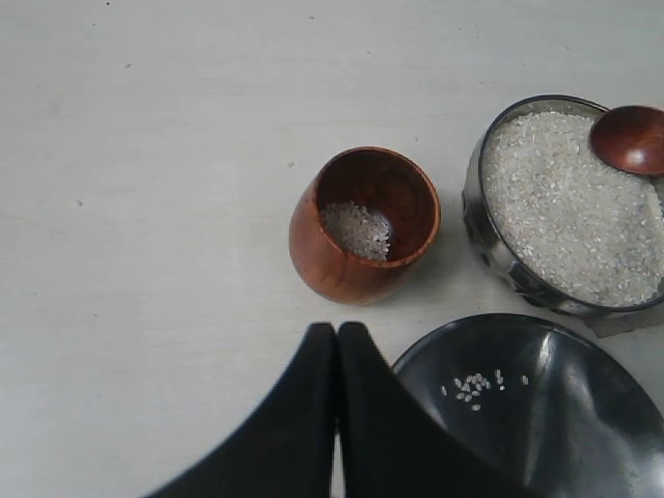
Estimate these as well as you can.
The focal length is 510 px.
Lateral offset, tool tip to the flat steel plate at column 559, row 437 (inches)? Round it.
right 5 in

As the gripper's camera sees it, which way, up or down, to aim at the flat steel plate?
down

Along the direction of approach, how far does the small shiny steel bowl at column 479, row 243 lie ahead of the tips (inches)? Round it.
7 in

Give me the fingertip distance to the white uncooked rice. In inches, please. Round it.
9 in

Tell me the along-axis distance from the gripper's tips to the flat steel plate. In inches, please. Round it.
5 in

Quick sanity check: is the upright brown wooden cup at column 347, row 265 closer than 12 in to the end effector tips? Return a boolean.
true

